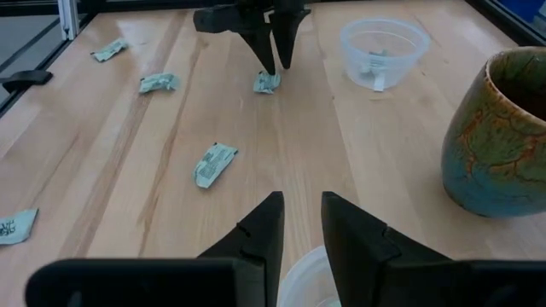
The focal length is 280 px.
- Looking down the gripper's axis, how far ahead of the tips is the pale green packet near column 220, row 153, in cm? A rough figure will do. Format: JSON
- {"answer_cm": 17}
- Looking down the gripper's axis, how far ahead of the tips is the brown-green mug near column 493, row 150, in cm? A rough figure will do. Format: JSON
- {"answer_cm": 7}
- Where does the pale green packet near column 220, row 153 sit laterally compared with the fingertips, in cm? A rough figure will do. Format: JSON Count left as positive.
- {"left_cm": 7}
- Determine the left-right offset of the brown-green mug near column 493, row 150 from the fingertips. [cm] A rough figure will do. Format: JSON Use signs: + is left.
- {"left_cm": -13}
